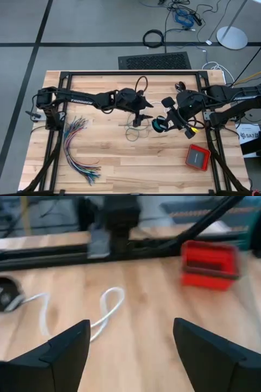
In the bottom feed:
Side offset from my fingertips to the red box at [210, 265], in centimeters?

right 21

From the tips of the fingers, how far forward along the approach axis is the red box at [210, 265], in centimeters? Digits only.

32

